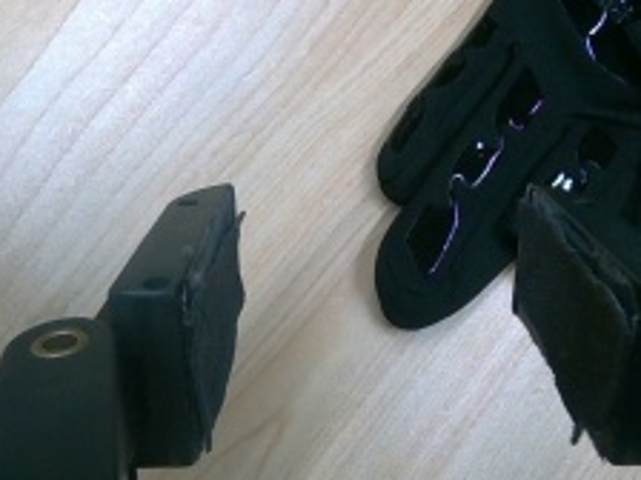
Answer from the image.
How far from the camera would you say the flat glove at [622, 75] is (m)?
0.179
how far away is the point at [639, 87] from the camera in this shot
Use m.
0.178
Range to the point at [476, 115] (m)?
0.172
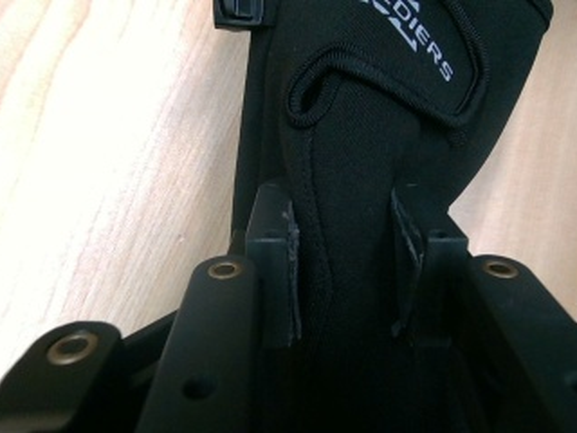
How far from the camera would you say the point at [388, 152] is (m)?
0.099
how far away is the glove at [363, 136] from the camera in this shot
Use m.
0.098
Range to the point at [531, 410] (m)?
0.049
